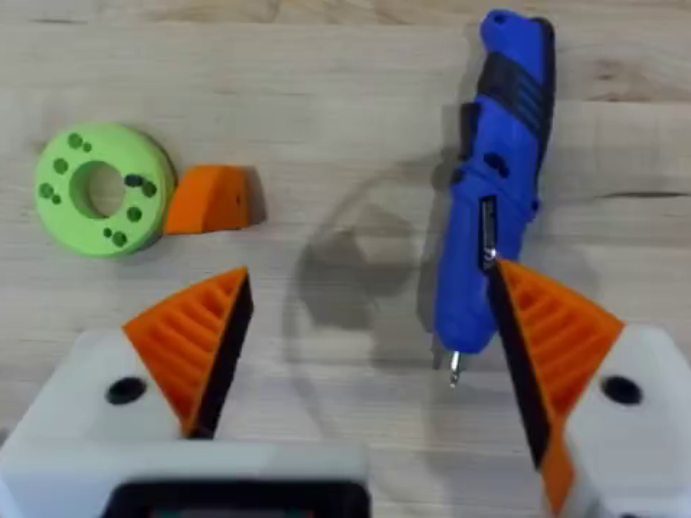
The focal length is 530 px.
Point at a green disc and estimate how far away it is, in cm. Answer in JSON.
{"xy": [97, 235], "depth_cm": 34.4}
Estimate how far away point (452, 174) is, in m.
0.345
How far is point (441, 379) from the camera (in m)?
0.357
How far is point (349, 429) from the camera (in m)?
0.365
